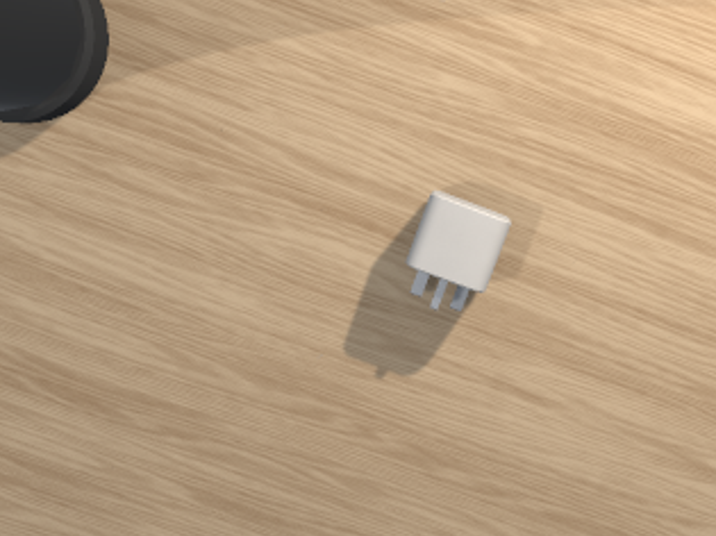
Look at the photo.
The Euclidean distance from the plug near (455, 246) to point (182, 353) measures 16.5 centimetres.
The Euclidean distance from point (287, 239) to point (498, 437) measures 15.6 centimetres.
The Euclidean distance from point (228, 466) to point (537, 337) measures 18.5 centimetres.
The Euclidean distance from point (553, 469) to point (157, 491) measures 21.9 centimetres.
